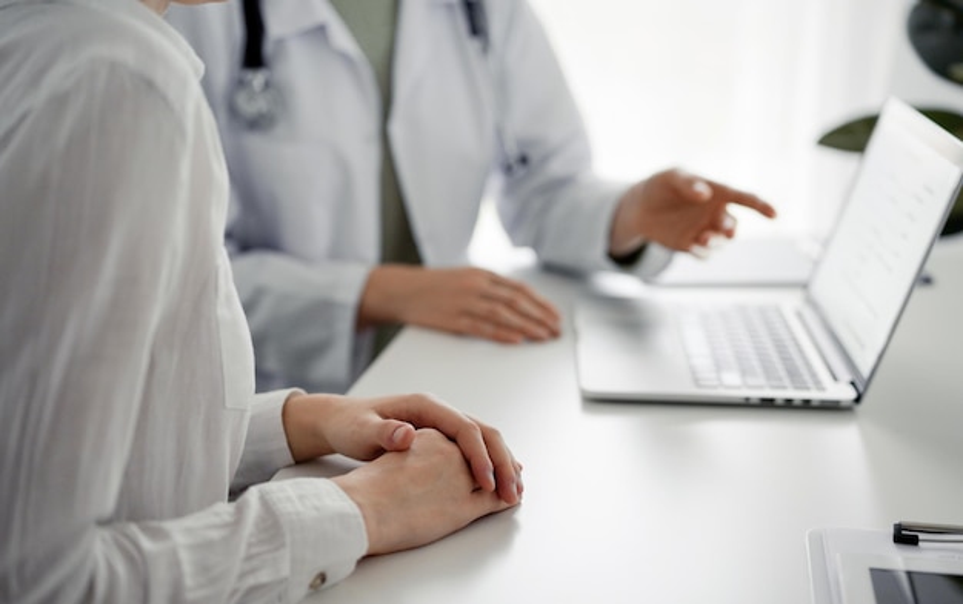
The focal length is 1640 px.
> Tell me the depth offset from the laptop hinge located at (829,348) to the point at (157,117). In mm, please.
About -457 mm.
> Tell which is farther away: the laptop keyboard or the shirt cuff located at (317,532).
The laptop keyboard.
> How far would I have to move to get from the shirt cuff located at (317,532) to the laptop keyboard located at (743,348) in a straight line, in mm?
About 531 mm.
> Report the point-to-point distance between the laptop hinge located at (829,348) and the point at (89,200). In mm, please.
About 733 mm.
